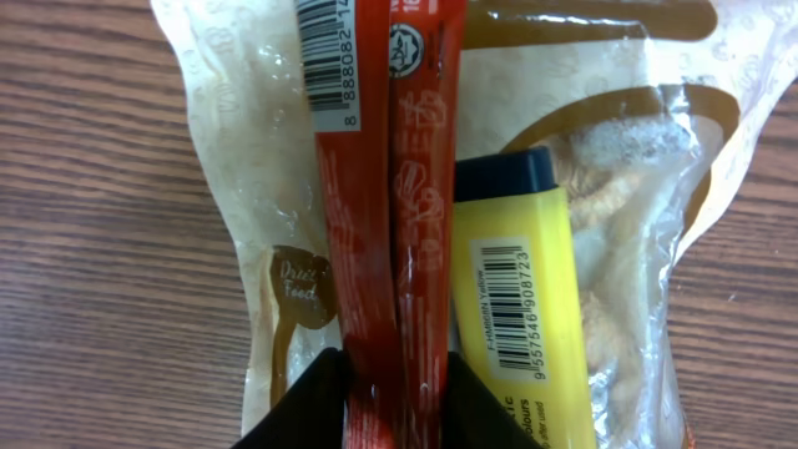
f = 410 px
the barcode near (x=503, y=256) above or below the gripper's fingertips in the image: Above.
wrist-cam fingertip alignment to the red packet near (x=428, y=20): 0.006m to the right and 0.074m up.
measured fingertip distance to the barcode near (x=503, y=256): 0.037m.
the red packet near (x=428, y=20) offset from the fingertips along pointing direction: 0.009m.
